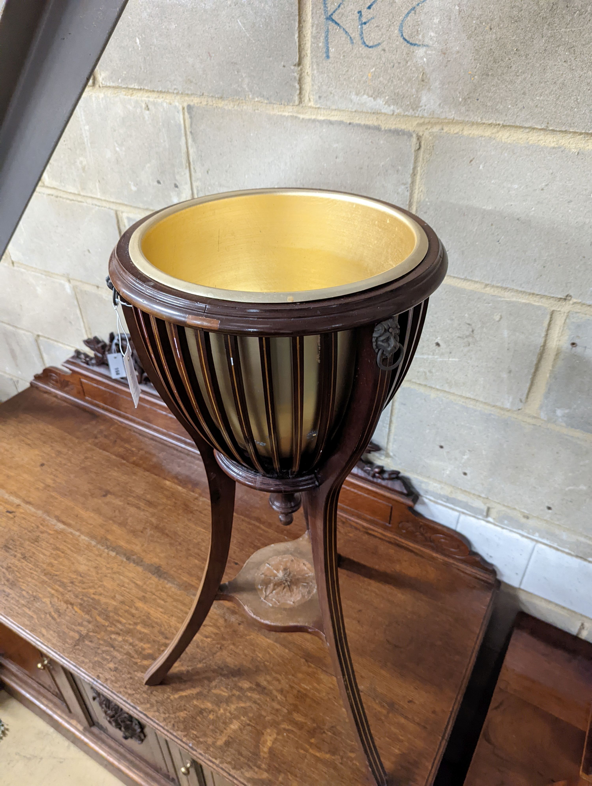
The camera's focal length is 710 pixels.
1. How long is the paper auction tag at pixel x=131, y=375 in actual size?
64 mm
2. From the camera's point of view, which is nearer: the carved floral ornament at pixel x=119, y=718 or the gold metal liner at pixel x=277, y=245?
the gold metal liner
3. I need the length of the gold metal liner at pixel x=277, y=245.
309 mm
